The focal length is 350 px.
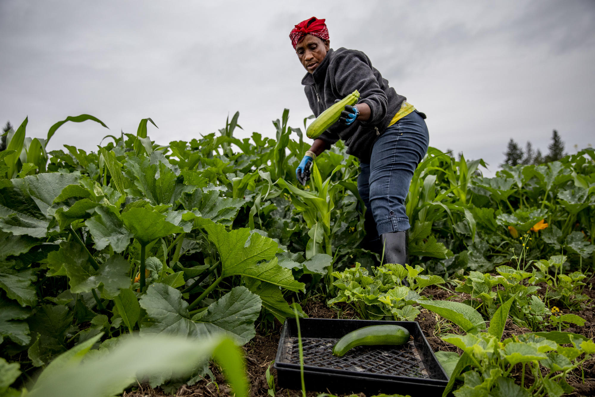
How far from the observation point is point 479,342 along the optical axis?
927 mm

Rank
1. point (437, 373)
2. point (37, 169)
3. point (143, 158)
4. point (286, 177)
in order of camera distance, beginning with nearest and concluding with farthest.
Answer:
point (437, 373) < point (143, 158) < point (37, 169) < point (286, 177)

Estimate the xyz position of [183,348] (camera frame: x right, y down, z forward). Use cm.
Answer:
(-13, 18, 41)

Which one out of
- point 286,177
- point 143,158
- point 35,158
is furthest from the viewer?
point 286,177

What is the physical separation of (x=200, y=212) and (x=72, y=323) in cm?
63

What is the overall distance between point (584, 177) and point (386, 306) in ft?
8.75

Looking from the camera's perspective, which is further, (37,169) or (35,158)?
(35,158)

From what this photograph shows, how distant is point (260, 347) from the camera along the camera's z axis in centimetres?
146

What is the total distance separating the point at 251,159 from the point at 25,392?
7.03ft

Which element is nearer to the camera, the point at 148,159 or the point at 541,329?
the point at 148,159

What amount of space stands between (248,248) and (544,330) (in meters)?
1.47

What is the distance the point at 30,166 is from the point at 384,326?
1474 millimetres

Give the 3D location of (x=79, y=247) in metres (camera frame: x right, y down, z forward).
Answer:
(-0.66, 0.15, 1.05)

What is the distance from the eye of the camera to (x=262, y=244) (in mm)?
1182

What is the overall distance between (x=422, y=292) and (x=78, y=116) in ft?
7.26

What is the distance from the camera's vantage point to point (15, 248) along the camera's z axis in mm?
1013

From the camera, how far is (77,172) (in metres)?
2.00

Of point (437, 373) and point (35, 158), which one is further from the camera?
point (35, 158)

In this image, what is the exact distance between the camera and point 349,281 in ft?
5.09

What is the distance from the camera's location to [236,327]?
3.60 feet

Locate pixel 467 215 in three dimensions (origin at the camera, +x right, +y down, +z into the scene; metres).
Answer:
(1.12, 0.11, 2.30)

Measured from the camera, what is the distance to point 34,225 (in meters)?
1.05

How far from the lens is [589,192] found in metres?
2.53
